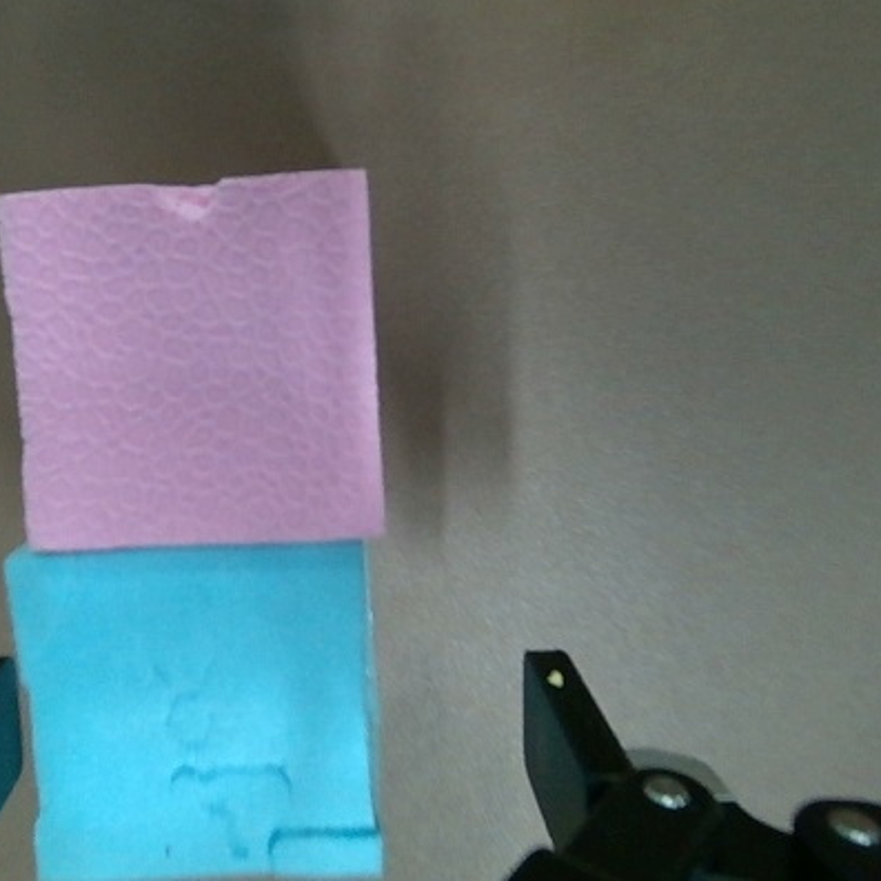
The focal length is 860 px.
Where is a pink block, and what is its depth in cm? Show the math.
Location: (194, 320)
Opposite edges: (181, 187), (200, 542)
Span in pixels = √((200 - 181)² + (542 - 187)²) = 356 px
Physical span ≈ 5.8 cm
Depth = focal length × physical span / span in pixels = 860 × 5.8 / 356 = 14.0 cm
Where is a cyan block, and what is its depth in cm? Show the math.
Location: (198, 680)
Opposite edges: (32, 715), (374, 708)
Span in pixels = √((374 - 32)² + (715 - 708)²) = 342 px
Physical span ≈ 5.8 cm
Depth = focal length × physical span / span in pixels = 860 × 5.8 / 342 = 14.6 cm
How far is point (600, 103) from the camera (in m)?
0.194
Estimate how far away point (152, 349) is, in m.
0.140
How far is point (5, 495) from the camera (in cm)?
20.3
